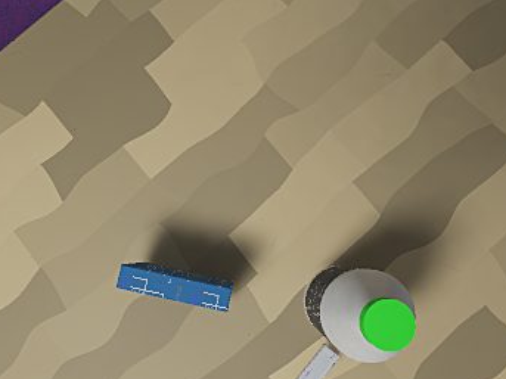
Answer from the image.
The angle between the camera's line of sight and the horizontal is 83°.
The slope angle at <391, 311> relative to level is 0°.
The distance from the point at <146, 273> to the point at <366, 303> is 150 millimetres.
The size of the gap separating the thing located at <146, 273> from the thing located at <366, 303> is 62 millimetres.
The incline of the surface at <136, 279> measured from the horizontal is 0°.
